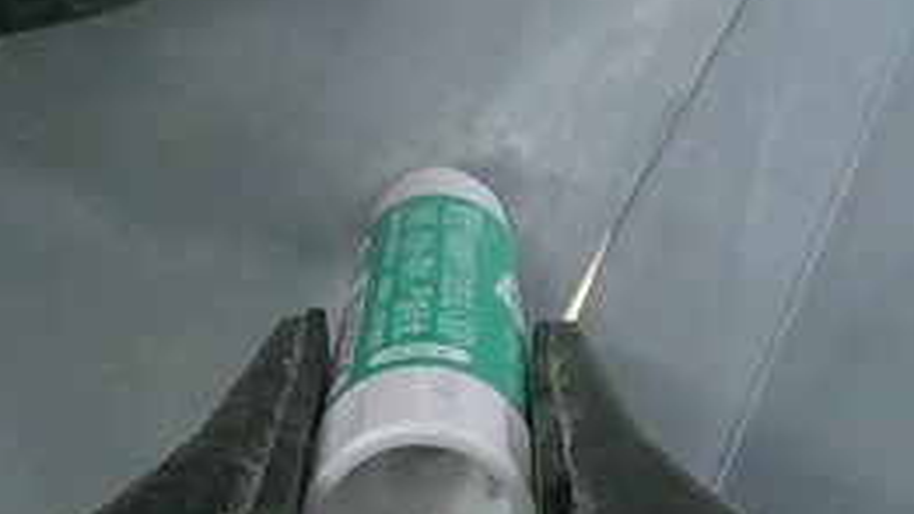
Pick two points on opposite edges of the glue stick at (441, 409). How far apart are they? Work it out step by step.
Real size ≈ 1.8 cm
Opposite edges: (327, 409), (523, 409)
Size in pixels = 523 − 327 = 196 px
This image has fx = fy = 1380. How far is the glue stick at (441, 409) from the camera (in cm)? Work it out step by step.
Distance from the camera = focal length × real size / size in pixels = 1380 × 1.8 / 196 = 12.7 cm
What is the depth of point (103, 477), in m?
0.183
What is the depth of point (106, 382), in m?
0.183
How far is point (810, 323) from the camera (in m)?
0.178
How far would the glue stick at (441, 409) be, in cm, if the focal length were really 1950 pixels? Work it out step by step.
Distance from the camera = focal length × real size / size in pixels = 1950 × 1.8 / 196 = 17.9 cm
